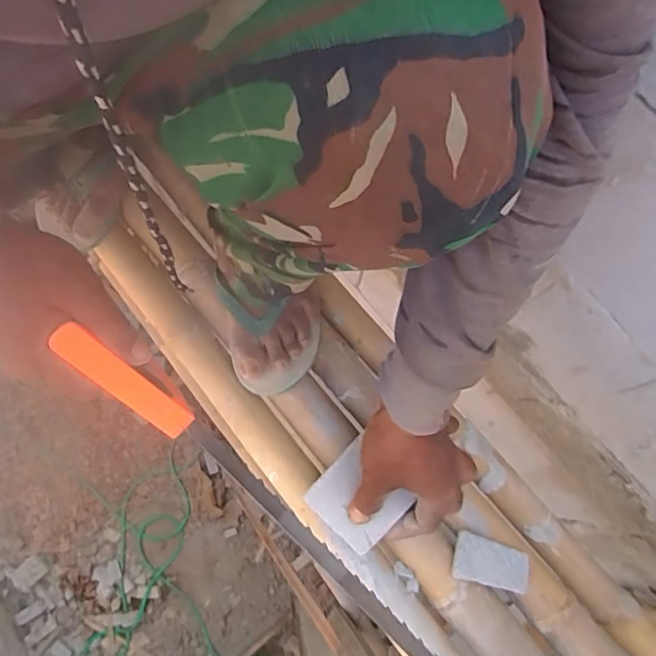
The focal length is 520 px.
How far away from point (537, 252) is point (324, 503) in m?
0.324

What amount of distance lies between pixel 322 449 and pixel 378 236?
42.6 centimetres

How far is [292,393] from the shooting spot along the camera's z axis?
2.046ft

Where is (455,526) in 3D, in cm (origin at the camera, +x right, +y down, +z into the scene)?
(14.1, 22.2, 60.2)

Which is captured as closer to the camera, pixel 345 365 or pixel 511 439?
pixel 345 365

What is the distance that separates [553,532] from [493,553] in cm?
9.7

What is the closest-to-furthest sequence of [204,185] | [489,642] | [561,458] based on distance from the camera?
[204,185] < [489,642] < [561,458]

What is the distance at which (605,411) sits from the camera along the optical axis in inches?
27.64

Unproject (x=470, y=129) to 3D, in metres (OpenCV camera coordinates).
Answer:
(0.050, -0.071, 0.190)

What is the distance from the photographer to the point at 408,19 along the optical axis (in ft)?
0.567

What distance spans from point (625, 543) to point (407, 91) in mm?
975

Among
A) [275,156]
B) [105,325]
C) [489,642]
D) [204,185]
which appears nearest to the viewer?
[275,156]

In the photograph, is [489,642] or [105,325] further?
[489,642]

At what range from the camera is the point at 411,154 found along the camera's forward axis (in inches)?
7.56

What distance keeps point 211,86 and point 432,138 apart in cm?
9.9

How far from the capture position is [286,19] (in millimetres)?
185

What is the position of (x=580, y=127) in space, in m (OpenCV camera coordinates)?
(0.130, -0.104, 0.279)

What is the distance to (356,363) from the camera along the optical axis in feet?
2.148

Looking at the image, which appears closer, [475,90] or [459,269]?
[475,90]

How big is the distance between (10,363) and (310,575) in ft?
8.471

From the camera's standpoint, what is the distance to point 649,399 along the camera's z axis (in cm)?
61.2

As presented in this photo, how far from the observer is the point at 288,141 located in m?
0.201

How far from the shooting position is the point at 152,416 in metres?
0.373
